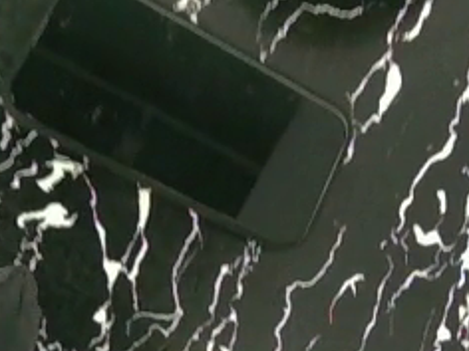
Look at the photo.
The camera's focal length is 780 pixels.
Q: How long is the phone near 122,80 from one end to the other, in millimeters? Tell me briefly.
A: The real-world length of the phone near 122,80 comes to approximately 149mm.
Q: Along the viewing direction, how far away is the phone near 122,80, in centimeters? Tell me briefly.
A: From the viewpoint of this photo, the phone near 122,80 is 33.5cm away.
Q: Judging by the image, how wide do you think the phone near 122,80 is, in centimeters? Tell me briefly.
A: The phone near 122,80 measures 7.2cm across.
